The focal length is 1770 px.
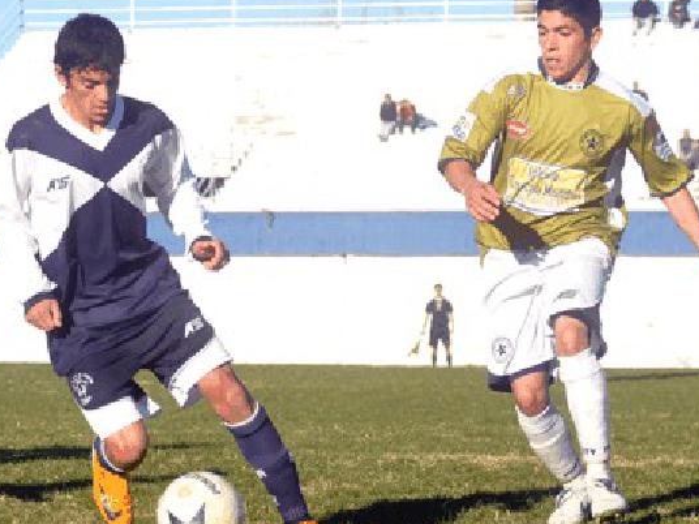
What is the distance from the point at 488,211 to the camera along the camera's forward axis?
26.0ft

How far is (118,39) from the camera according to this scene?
24.7 ft

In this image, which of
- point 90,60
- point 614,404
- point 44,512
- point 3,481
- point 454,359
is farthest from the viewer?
point 454,359

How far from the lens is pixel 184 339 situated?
25.0 ft

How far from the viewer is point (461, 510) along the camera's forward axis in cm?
898

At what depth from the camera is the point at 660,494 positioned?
9.82 meters

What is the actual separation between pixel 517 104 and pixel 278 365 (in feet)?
94.3

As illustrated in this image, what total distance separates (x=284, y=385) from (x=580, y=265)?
18.2 m

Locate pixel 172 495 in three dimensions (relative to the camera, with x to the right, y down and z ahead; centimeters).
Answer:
(-76, 101, 763)

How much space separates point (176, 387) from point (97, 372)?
0.38 metres

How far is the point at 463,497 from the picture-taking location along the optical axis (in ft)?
31.7

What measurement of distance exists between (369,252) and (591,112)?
3067 cm

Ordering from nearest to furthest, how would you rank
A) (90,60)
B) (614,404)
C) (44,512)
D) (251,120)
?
1. (90,60)
2. (44,512)
3. (614,404)
4. (251,120)

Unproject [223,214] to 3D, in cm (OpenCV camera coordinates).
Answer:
(-284, -107, 4008)

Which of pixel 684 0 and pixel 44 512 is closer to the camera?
pixel 44 512

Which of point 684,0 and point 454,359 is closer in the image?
point 454,359

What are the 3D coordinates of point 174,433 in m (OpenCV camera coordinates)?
(-1.54, 1.50, 15.55)

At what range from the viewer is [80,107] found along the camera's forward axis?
7661 mm

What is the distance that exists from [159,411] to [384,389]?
17.3m

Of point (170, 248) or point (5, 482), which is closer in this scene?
point (5, 482)

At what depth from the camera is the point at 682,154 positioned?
41835 mm

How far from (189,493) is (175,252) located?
3351 cm

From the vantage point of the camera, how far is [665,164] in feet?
29.6
